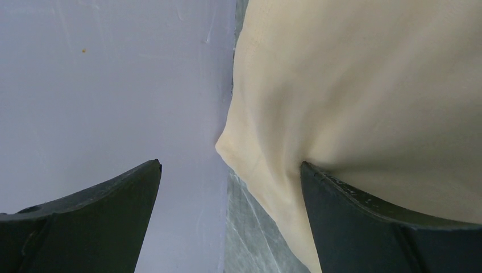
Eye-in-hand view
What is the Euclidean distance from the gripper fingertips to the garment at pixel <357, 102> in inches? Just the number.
3.1
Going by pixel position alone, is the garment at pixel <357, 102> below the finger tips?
no
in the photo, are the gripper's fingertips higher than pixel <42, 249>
yes
